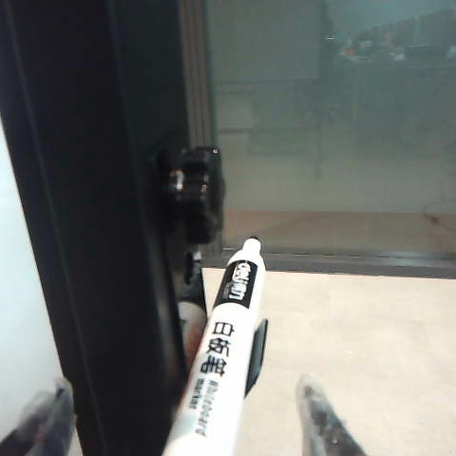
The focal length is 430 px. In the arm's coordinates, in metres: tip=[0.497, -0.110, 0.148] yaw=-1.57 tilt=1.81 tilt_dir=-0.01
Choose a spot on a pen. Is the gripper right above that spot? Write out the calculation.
Pen: pixel (226, 351)
Going straight down, the gripper lands at: (188, 426)
Error right in the image ≈ 0.008 m
Error up in the image ≈ 0.024 m
Image right, in the arm's axes = (cos(yaw), sin(yaw)) = (cos(-1.57), sin(-1.57)) = (0.001, -1.000)
Image up, in the arm's axes = (-sin(yaw), cos(yaw)) = (1.000, 0.001)
Move = error right × image right + error up × image up = 0.008 × (0.001, -1.000) + 0.024 × (1.000, 0.001) = (0.024, -0.008) m
New position = tip + move = (0.497, -0.110) + (0.024, -0.008) = (0.521, -0.118) m
Length of the move = √(0.024² + (-0.008)²) = 0.025 m
Lined up (within 0.02 m)? 0.025 ≥ 0.02, so no
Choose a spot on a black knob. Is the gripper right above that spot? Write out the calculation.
Black knob: pixel (194, 185)
Going straight down, the gripper lands at: (188, 426)
Error right in the image ≈ 0.003 m
Error up in the image ≈ 0.018 m
Image right, in the arm's axes = (cos(yaw), sin(yaw)) = (cos(-1.57), sin(-1.57)) = (0.001, -1.000)
Image up, in the arm's axes = (-sin(yaw), cos(yaw)) = (1.000, 0.001)
Move = error right × image right + error up × image up = 0.003 × (0.001, -1.000) + 0.018 × (1.000, 0.001) = (0.018, -0.003) m
New position = tip + move = (0.497, -0.110) + (0.018, -0.003) = (0.515, -0.113) m
Length of the move = √(0.018² + (-0.003)²) = 0.018 m
Lined up (within 0.02 m)? 0.018 < 0.02, so yes
